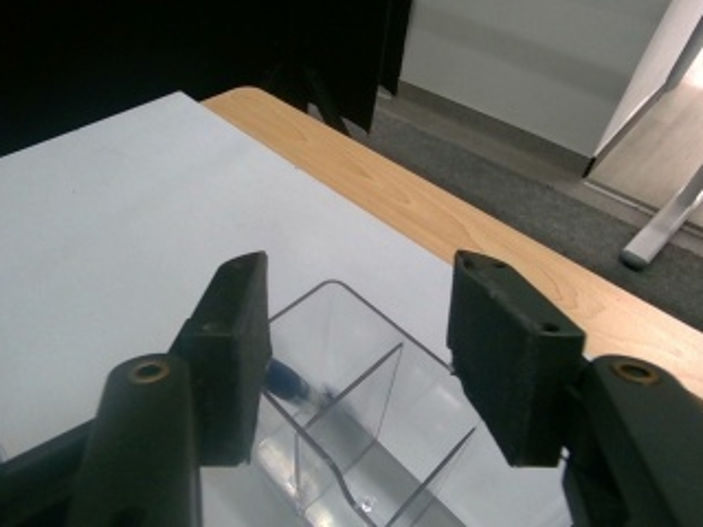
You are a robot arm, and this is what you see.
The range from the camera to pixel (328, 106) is 1.41 m.
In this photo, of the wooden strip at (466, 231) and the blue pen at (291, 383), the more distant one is the wooden strip.
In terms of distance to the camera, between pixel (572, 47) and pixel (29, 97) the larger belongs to pixel (572, 47).
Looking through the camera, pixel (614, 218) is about 1.47 m away.
